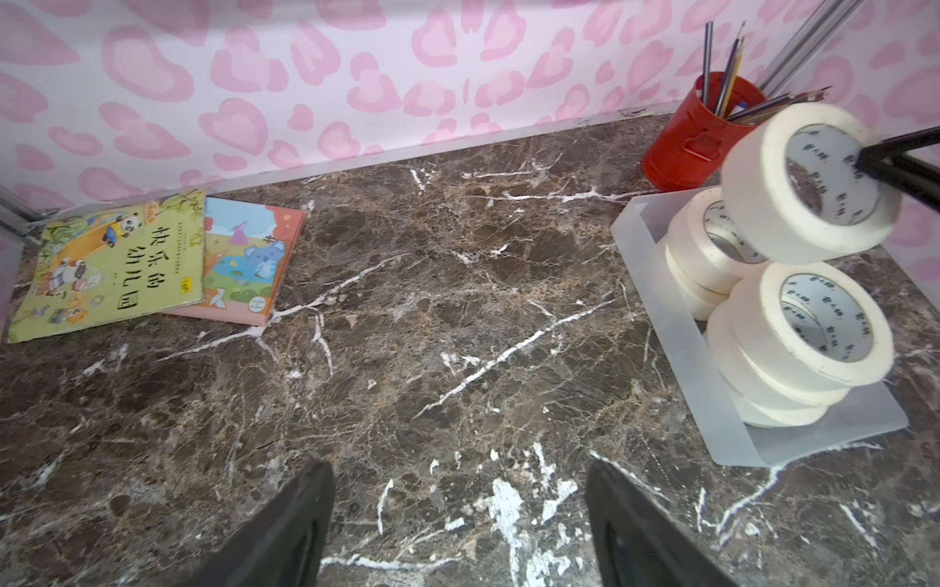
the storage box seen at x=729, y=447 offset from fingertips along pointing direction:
0.159 meters.
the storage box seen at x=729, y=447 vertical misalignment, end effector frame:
Down: 0.184 meters.
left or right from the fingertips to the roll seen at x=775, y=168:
Right.
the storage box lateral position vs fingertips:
Right: 0.262 meters.
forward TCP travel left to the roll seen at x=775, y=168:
0.198 meters.
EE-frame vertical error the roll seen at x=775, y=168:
Up: 0.054 meters.
